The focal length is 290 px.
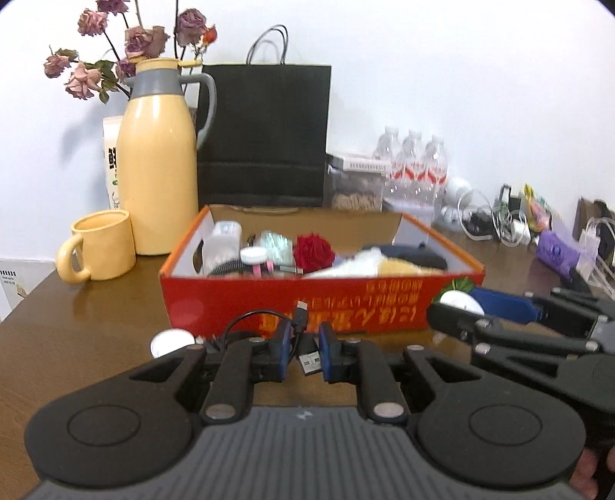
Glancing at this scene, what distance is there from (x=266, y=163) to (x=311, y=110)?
131 millimetres

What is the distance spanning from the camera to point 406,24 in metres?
0.496

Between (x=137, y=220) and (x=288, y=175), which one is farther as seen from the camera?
(x=288, y=175)

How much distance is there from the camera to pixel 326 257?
0.348 metres

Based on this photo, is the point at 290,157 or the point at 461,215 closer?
the point at 290,157

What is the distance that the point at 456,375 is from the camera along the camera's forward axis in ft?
0.249

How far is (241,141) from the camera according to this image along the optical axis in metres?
0.502

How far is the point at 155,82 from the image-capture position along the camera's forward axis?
329 millimetres

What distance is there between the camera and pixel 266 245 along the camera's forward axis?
328 millimetres

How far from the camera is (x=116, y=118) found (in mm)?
408

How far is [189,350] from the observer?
9.2 cm

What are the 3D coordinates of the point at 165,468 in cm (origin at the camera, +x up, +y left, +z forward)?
(-3.9, 2.6, 3.7)

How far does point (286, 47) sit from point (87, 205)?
25.18 inches

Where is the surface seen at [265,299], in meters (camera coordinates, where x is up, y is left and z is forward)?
(-0.036, 0.034, 0.239)

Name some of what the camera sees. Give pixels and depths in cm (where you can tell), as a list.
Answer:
- white lid (171, 342)
- red cardboard box (238, 308): 24.0 cm
- yellow mug (102, 250): 31.5 cm
- short black USB cable (304, 339)
- wooden table (96, 319): 25.6 cm
- yellow thermos (162, 173): 37.3 cm

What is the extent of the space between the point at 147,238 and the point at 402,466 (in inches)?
17.44

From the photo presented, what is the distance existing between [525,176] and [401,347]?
0.812m

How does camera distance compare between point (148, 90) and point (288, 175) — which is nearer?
point (148, 90)
